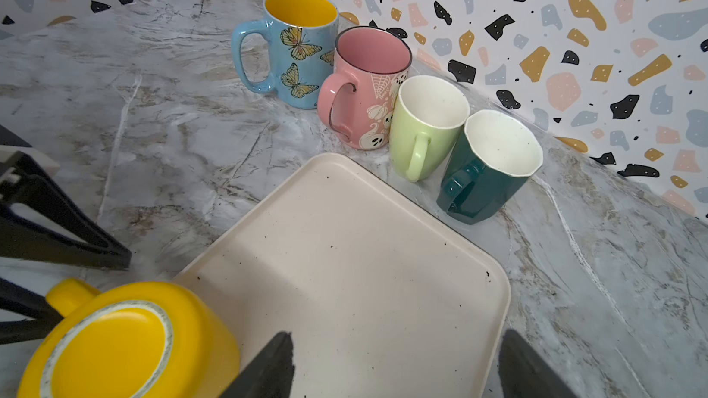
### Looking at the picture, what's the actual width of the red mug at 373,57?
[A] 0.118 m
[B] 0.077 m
[B]

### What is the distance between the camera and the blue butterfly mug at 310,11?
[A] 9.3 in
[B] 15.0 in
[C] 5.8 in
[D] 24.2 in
[B]

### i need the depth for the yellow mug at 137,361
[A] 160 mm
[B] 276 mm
[A]

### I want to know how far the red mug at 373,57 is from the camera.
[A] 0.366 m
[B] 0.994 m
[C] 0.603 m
[A]

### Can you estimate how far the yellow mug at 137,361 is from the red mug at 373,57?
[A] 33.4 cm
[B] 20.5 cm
[A]

